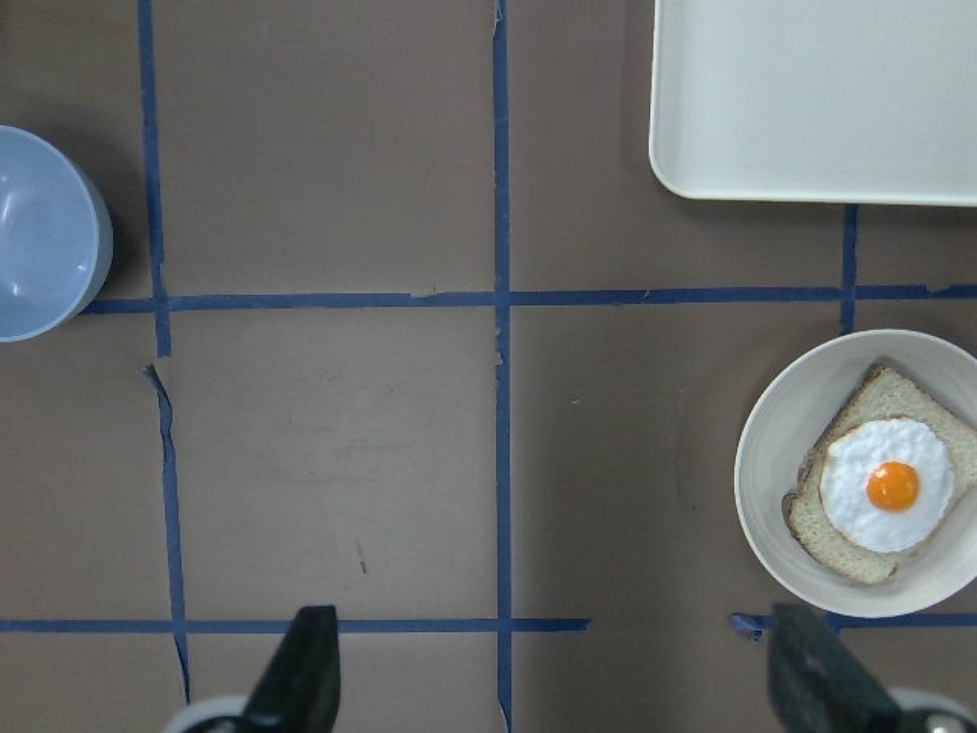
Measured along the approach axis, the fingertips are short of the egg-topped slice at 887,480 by 30.8 centimetres.
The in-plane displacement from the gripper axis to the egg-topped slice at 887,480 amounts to 24.8 centimetres right and 5.1 centimetres down.
